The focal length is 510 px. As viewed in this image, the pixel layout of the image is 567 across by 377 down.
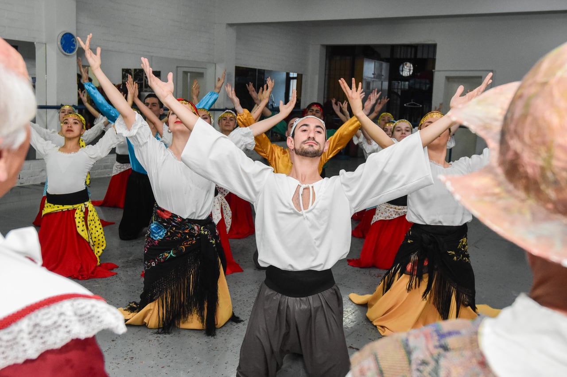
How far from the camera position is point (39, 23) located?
6.99 m

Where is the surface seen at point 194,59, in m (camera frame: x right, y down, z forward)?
(-1.67, -2.41, 9.58)

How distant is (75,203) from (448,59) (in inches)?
332

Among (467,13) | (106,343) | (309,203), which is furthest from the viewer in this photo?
(467,13)

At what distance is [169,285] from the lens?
3016 mm

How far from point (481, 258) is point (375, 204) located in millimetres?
2999

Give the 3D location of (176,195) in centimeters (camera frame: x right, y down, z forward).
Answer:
(-62, 4, 296)

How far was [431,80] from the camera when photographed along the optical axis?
11.6m

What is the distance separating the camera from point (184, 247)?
2.99m

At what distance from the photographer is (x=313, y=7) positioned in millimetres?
8898

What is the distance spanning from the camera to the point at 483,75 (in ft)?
32.7

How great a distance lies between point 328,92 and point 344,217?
11440mm

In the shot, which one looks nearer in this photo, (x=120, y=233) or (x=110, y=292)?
(x=110, y=292)

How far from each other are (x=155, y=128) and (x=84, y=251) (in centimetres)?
170

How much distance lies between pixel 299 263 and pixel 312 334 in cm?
32

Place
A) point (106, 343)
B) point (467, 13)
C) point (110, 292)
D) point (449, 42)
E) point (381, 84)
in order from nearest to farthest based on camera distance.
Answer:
point (106, 343), point (110, 292), point (467, 13), point (449, 42), point (381, 84)

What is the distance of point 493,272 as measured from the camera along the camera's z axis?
14.4 ft

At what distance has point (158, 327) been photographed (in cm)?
306

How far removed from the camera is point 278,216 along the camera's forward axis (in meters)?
2.17

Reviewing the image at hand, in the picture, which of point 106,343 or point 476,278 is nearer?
point 106,343

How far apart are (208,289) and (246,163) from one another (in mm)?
1142

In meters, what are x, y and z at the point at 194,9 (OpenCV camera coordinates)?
(-1.65, -3.32, 9.42)
